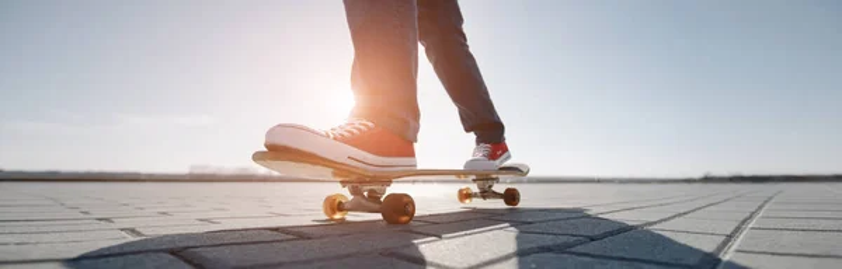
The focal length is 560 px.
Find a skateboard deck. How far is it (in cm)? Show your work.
Location: (361, 174)
Endpoints: (251, 157), (526, 174)
Apparent span = sqrt((526 - 251)**2 + (174 - 157)**2) = 276 px
True span ~ 51.5 cm
Distance from the camera = focal length * true span / apparent span = 560 * 51.5 / 276 = 104.5 cm
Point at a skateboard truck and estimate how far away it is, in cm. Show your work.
Location: (371, 202)
Endpoints: (324, 198), (414, 206)
Apparent span = sqrt((414 - 324)**2 + (206 - 198)**2) = 90 px
True span ~ 18.7 cm
Distance from the camera = focal length * true span / apparent span = 560 * 18.7 / 90 = 116.4 cm
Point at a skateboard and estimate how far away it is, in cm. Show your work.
Location: (378, 182)
Endpoints: (251, 157), (518, 194)
Apparent span = sqrt((518 - 251)**2 + (194 - 157)**2) = 270 px
True span ~ 54.7 cm
Distance from the camera = focal length * true span / apparent span = 560 * 54.7 / 270 = 113.5 cm
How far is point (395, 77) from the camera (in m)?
1.14
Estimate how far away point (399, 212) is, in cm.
104.9
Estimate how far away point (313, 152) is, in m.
1.00
